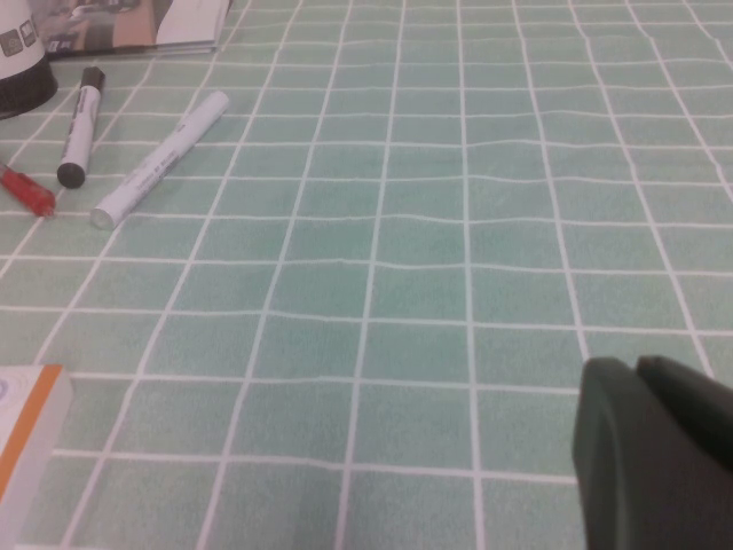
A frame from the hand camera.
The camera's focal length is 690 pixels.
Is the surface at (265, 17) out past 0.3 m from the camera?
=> Yep
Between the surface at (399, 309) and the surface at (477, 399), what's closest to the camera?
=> The surface at (477, 399)
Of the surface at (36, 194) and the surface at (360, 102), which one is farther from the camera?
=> The surface at (360, 102)
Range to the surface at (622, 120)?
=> 0.441 m
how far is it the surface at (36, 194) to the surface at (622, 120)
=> 0.353 m
